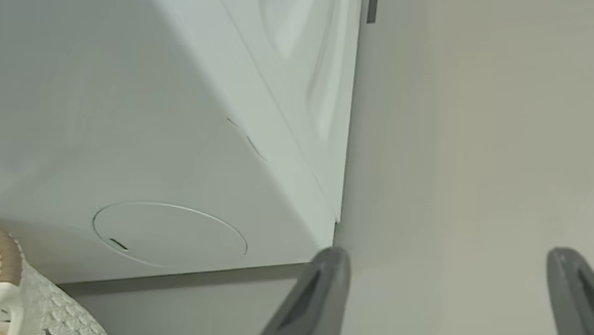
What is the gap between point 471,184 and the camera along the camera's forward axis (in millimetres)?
484

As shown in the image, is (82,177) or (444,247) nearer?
(82,177)

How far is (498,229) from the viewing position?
438 millimetres

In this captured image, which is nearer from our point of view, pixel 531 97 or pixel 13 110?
pixel 13 110

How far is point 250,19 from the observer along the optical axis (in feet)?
1.16

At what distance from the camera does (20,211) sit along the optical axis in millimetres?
418

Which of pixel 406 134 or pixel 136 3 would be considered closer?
pixel 136 3

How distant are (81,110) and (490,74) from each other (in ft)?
1.44

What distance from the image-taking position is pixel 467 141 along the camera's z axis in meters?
0.53

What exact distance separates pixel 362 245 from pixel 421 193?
0.272ft

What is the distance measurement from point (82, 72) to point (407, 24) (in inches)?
19.63

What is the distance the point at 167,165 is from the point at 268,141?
65 millimetres

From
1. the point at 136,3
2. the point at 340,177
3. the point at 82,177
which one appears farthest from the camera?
the point at 340,177

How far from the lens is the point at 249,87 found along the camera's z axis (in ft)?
1.11

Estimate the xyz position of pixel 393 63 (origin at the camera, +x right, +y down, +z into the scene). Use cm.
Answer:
(12.0, -13.2, 66.1)

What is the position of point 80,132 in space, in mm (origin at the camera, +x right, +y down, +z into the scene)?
(-125, -18, 341)

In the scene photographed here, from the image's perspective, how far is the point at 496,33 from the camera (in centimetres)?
63.4

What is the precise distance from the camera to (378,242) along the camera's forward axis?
1.567ft

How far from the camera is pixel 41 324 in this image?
0.39m

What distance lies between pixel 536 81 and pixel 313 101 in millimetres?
270

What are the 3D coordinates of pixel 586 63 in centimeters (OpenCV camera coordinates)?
(32.6, -12.6, 54.8)

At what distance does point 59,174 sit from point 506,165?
1.233 feet

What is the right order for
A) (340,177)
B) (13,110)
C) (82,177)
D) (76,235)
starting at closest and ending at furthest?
(13,110) < (82,177) < (76,235) < (340,177)
